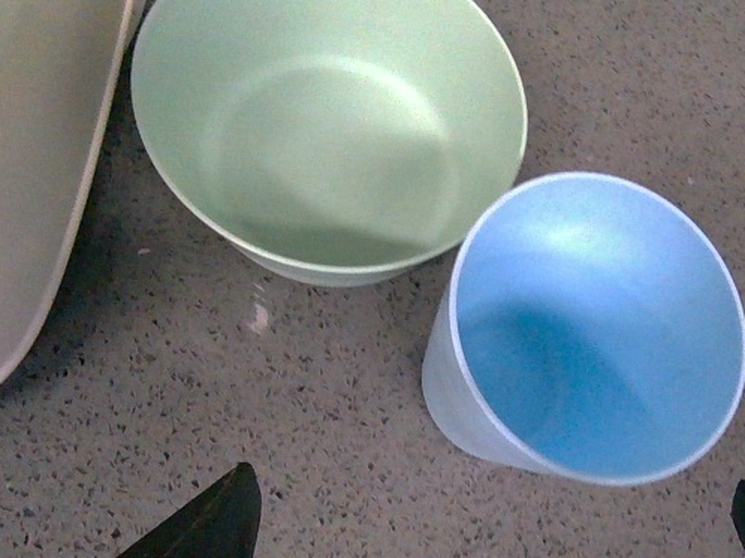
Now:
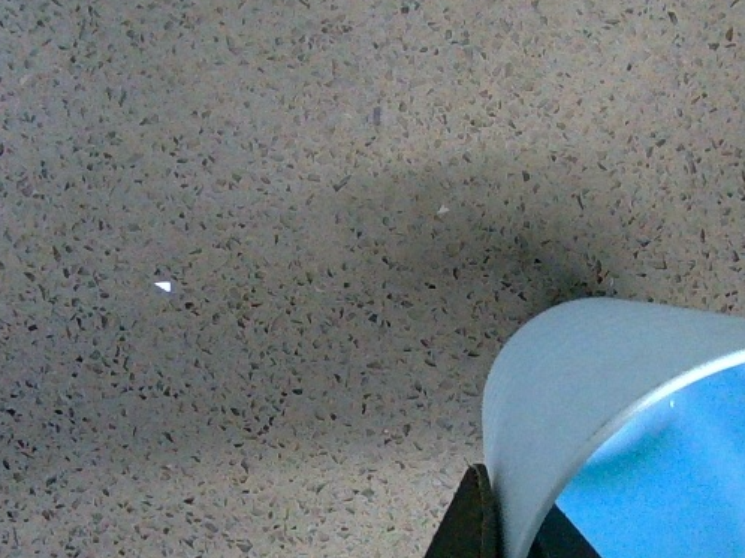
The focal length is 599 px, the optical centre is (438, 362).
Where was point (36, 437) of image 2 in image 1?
out of view
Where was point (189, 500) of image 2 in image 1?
out of view
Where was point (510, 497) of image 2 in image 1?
on the gripper
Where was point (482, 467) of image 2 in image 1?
on the gripper
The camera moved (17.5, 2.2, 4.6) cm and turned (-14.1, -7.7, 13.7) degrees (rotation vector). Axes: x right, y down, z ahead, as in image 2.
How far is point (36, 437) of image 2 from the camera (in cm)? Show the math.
In image 1: out of view, so can't triangulate
Estimated depth: about 16.0 cm
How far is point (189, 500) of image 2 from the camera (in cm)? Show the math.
In image 1: out of view, so can't triangulate
Estimated depth: about 16.2 cm
